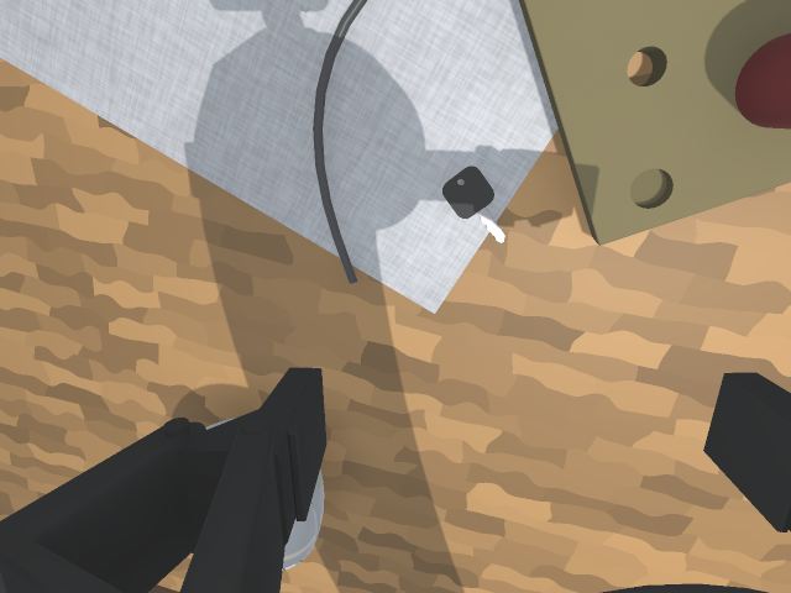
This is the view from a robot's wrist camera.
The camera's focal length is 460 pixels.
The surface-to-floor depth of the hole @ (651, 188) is 1.0 cm.
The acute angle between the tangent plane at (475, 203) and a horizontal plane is 1 deg.
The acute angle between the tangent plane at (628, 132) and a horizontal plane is 0 deg.
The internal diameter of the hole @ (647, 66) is 1.7 cm.
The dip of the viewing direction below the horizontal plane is 66 deg.
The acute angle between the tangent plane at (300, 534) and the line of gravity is 17 deg.
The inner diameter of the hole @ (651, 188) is 2.0 cm.
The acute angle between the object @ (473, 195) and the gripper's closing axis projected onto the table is 52 deg.
